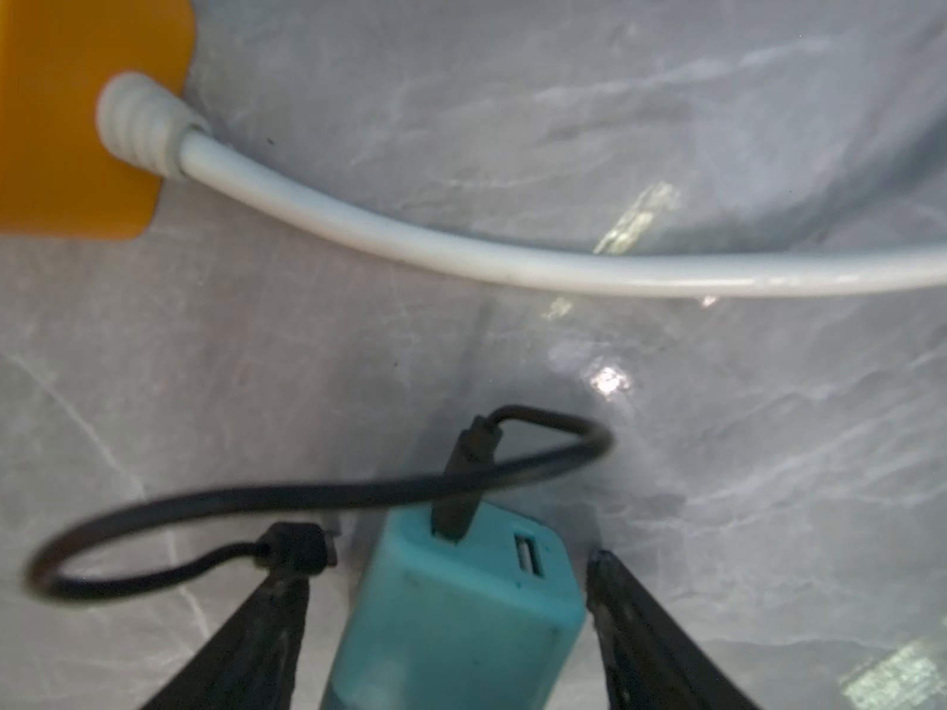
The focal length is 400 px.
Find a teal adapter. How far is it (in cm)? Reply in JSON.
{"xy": [467, 617], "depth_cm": 7.0}
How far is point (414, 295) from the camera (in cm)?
8.4
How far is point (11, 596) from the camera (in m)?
0.107
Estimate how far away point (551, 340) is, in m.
0.085
